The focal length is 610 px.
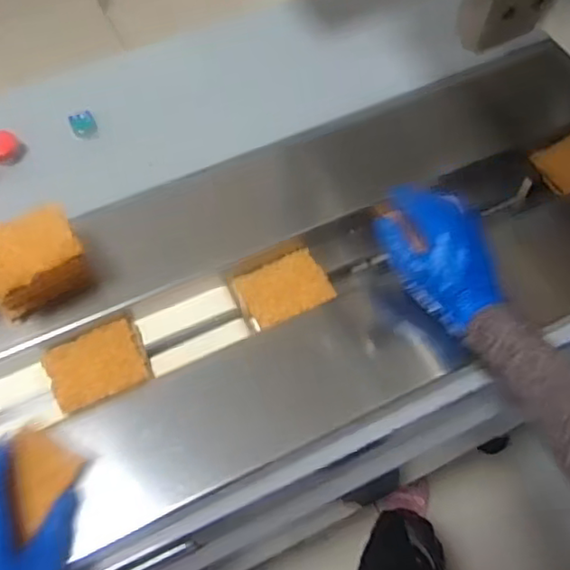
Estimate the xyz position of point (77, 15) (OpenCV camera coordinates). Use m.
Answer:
(-0.736, -0.955, 2.126)

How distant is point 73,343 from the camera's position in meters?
0.61

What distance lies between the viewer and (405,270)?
587mm

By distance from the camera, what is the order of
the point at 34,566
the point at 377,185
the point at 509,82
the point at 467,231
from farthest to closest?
the point at 377,185 → the point at 509,82 → the point at 467,231 → the point at 34,566

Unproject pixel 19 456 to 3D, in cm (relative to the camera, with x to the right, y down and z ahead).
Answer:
(-22.8, 14.6, 52.2)

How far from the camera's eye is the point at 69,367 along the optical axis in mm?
596

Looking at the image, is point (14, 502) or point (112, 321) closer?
point (14, 502)

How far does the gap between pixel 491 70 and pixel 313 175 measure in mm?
324

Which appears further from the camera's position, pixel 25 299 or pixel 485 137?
pixel 485 137

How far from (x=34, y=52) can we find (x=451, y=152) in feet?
5.54

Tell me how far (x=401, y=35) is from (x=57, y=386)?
0.64 metres

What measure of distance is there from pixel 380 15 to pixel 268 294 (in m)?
0.46

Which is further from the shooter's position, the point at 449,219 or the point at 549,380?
the point at 449,219

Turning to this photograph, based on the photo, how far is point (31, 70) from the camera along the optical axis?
2.00 m

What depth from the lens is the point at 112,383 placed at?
593 millimetres

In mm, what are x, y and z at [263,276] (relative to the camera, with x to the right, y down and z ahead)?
(-24, -10, 663)

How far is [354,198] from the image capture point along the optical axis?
39.81 inches

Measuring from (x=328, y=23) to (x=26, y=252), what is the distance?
584mm

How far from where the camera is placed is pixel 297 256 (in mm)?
671

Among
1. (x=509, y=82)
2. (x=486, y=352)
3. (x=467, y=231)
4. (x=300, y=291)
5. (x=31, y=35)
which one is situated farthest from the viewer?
(x=31, y=35)

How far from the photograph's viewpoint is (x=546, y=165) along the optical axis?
0.74m

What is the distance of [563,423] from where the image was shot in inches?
18.76

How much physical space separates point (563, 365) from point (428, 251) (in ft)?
0.51
